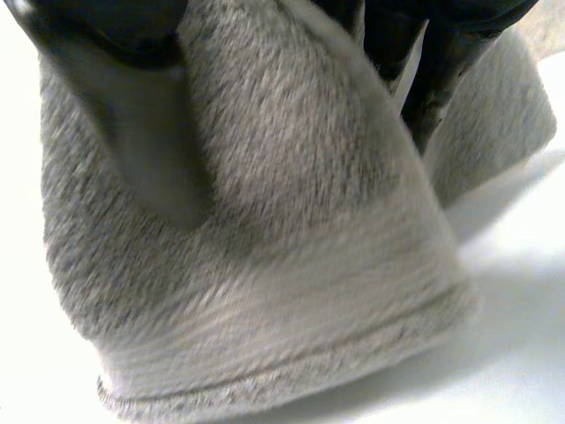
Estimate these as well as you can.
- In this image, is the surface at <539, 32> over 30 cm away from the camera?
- yep
